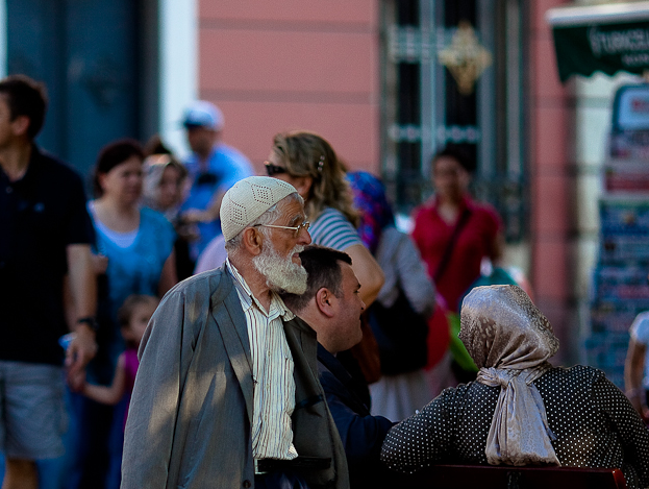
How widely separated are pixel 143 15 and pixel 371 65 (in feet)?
6.09

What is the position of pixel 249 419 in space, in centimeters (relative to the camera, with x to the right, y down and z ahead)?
(-19, 45, 1133)

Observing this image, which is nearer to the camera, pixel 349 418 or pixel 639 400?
pixel 349 418

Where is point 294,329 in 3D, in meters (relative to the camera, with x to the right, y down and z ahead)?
(-0.08, 0.23, 11.72)

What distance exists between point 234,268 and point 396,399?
22.0ft

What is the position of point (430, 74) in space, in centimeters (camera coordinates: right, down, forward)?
(86, -138, 3578)

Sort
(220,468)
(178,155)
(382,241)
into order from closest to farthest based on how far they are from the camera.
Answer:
(220,468) < (382,241) < (178,155)

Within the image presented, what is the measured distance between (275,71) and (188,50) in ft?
2.51

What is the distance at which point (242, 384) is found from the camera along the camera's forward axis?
11.4 m

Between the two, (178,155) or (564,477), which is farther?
(178,155)

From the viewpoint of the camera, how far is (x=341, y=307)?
12032 millimetres

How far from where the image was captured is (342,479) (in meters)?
11.7

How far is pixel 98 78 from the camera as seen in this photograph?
34302 mm

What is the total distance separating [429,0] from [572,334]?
295 centimetres

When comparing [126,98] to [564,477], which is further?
[126,98]

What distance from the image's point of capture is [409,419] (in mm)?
12496

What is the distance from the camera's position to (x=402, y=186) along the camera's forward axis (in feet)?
116

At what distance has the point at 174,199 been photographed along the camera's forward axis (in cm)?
2590

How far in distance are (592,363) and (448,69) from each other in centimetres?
995

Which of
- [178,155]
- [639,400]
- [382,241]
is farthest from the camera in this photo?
[178,155]

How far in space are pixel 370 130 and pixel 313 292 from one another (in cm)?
2286

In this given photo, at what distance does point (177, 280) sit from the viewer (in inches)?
873

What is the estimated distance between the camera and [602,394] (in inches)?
477
